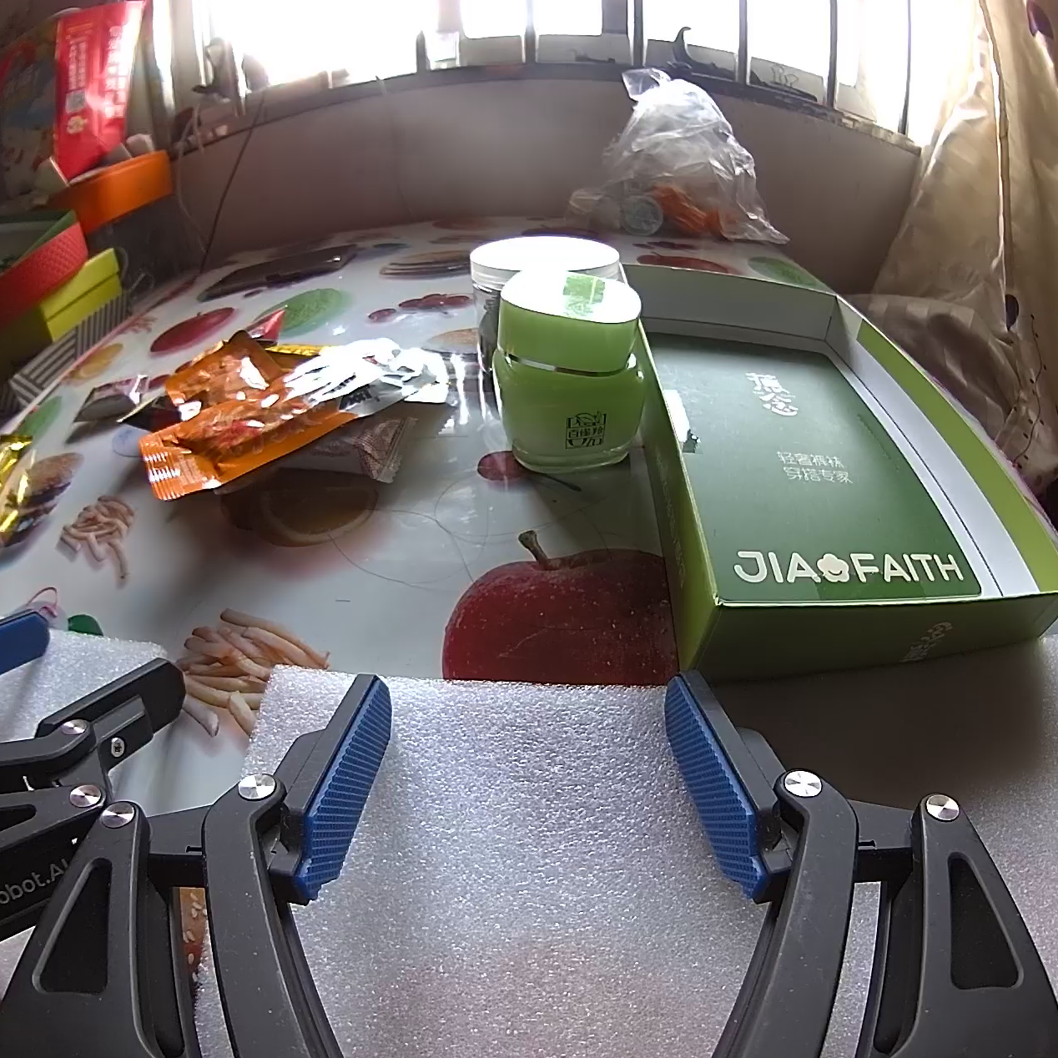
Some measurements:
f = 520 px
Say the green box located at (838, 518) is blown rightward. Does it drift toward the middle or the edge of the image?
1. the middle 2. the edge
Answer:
2.
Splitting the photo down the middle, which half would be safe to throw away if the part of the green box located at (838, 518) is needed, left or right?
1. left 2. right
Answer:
1.
